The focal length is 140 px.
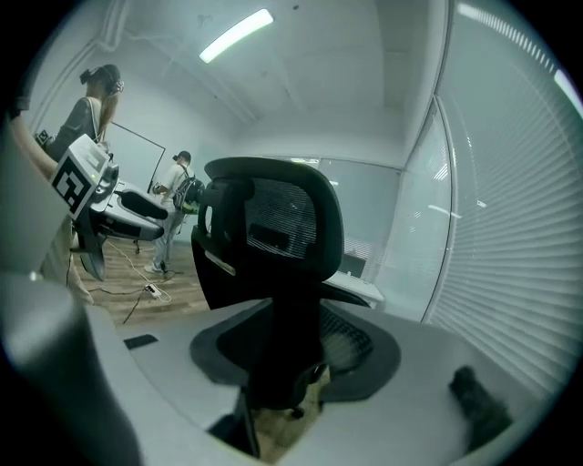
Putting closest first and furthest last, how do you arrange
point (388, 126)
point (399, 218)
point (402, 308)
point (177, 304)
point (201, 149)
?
point (402, 308)
point (177, 304)
point (399, 218)
point (388, 126)
point (201, 149)

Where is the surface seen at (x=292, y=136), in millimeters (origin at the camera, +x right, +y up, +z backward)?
(-27, 1968, -2463)

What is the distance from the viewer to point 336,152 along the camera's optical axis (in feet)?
6.72

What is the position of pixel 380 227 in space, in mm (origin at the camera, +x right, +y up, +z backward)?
(1134, 63, -1642)

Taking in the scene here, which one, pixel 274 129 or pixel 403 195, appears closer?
pixel 403 195

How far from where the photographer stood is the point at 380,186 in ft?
5.63

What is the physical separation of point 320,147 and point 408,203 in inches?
67.70

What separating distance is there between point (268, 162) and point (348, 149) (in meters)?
2.39

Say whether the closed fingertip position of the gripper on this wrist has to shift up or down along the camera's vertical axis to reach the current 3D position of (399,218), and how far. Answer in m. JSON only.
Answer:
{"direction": "up", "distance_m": 0.215}

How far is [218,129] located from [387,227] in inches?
159.54

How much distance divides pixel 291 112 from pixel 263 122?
785 millimetres

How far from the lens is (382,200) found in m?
1.68

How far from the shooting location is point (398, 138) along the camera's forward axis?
1664 mm

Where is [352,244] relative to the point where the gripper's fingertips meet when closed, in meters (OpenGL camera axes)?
(0.791, -0.103, -1.645)

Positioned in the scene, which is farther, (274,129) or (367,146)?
(274,129)

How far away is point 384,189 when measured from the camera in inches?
66.30

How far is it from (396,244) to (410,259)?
0.46 m

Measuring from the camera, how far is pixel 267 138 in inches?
107.57

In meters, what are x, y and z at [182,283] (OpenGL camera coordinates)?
(-1.505, -0.687, -1.498)

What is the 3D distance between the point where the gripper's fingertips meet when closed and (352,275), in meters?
1.80

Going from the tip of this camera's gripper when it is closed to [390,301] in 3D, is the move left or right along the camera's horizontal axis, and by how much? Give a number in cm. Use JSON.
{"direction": "right", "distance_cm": 78.1}

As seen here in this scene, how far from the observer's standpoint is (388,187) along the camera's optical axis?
1667mm

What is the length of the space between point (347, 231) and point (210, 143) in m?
3.48

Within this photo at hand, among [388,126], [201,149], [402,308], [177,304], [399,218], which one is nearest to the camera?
[402,308]

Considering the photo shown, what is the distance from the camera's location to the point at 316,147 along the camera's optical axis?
2.21m

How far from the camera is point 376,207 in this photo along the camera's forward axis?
1699 mm

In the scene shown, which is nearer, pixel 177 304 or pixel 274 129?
pixel 177 304
